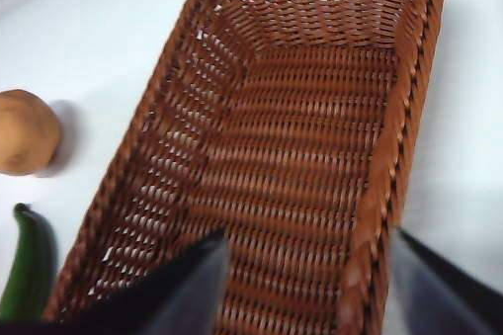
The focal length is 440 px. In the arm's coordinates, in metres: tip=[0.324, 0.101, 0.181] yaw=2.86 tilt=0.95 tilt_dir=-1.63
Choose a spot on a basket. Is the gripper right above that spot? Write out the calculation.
Basket: at (390, 144)
Going straight down, the gripper lands at: (358, 298)
Gap right in the picture ≈ 0.021 m
Gap up in the picture ≈ 0.075 m
Picture right, in the arm's axes = (cos(yaw), sin(yaw)) = (cos(2.86), sin(2.86)) = (-0.961, 0.278)
Picture up, in the arm's axes = (-sin(yaw), cos(yaw)) = (-0.278, -0.961)
Move = gap right * picture right + gap up * picture up = 0.021 * (-0.961, 0.278) + 0.075 * (-0.278, -0.961) = (-0.041, -0.066) m
Goal = tip + move = (0.324, 0.101) + (-0.041, -0.066) = (0.283, 0.035) m
Length of the move = sqrt((-0.041)^2 + (-0.066)^2) = 0.078 m
Lined up (within 0.02 m)? 0.078 >= 0.02, so no
